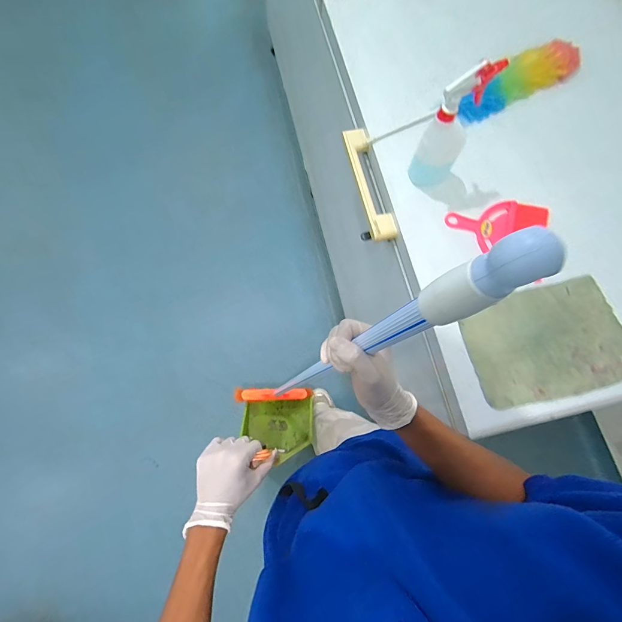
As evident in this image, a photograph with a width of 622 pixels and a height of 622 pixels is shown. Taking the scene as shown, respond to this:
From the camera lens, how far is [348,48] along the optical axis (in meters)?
0.83

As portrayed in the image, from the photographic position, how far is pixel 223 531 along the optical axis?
0.42 meters

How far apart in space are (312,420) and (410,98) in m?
0.99

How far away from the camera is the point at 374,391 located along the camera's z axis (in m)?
0.33

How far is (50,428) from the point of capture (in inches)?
54.92

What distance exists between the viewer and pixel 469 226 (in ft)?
2.25

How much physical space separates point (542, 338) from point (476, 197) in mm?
309

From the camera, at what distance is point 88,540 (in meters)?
1.30

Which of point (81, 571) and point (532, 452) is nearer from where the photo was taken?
point (81, 571)

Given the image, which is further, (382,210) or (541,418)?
(382,210)

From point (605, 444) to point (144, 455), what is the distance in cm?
181.8

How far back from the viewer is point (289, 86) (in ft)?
5.13

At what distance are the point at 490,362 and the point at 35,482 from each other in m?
1.73

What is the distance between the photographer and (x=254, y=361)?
1429 millimetres

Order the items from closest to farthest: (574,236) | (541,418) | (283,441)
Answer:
(541,418) < (574,236) < (283,441)

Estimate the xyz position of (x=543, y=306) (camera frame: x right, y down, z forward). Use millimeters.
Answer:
(449, -9, 650)

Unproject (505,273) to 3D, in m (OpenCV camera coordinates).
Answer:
(0.087, -0.017, 0.151)

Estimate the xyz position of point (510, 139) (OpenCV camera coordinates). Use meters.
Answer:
(0.455, -0.389, 0.765)

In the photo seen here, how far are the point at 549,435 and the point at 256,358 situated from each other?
1264mm

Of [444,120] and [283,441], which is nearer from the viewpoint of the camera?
[444,120]

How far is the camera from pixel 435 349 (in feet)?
2.08

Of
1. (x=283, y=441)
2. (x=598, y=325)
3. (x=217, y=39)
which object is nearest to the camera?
(x=598, y=325)

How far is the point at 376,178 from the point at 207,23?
1.86m
